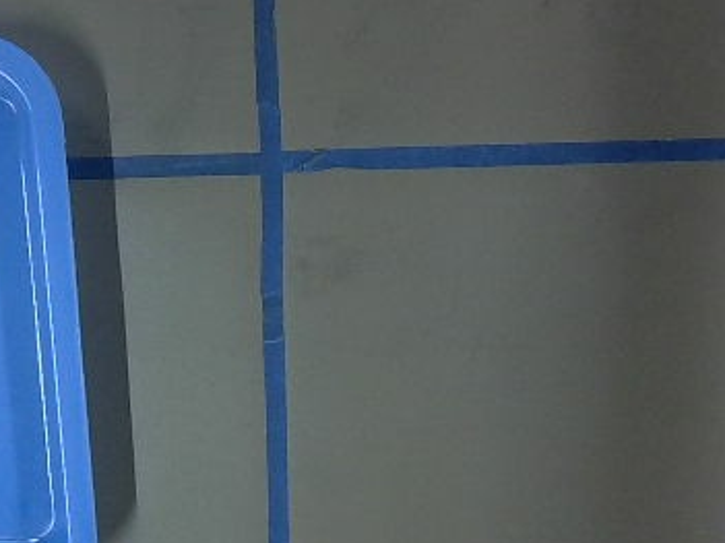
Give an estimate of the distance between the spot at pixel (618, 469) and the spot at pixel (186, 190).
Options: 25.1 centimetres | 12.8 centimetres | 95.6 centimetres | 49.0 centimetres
25.1 centimetres
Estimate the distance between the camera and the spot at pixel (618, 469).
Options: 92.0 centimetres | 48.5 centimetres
48.5 centimetres
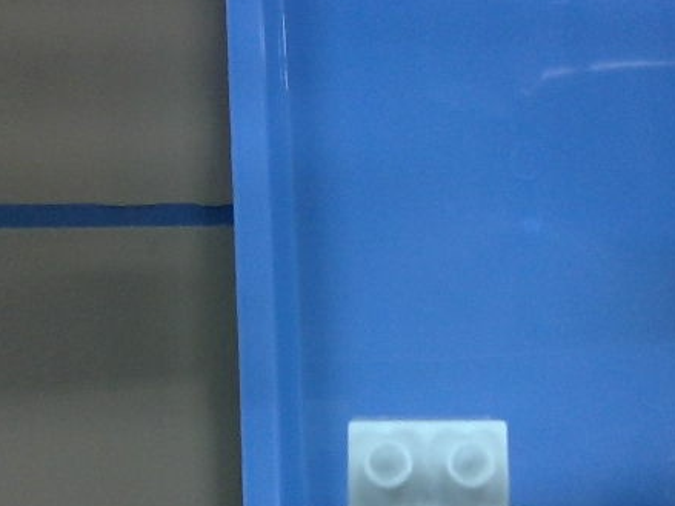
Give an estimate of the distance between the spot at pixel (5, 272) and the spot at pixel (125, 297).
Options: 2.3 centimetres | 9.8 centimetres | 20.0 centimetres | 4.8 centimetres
4.8 centimetres
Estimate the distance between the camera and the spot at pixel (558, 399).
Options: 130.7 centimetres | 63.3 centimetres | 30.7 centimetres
30.7 centimetres
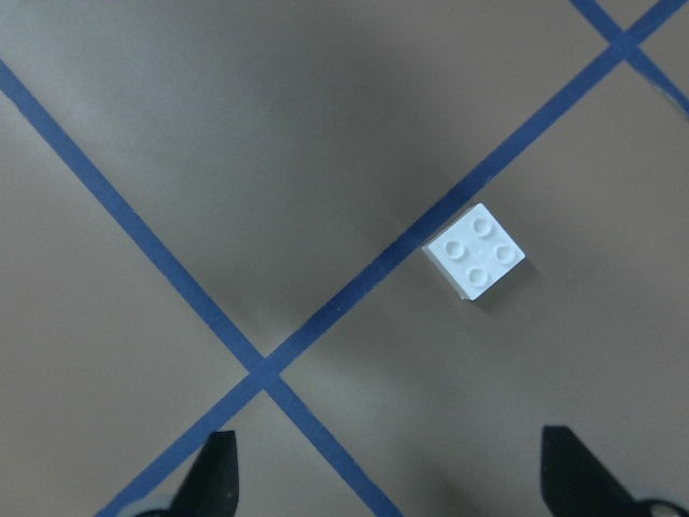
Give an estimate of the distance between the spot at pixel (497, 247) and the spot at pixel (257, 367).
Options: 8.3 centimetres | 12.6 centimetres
12.6 centimetres
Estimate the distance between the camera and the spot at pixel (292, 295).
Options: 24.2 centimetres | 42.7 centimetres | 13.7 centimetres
24.2 centimetres
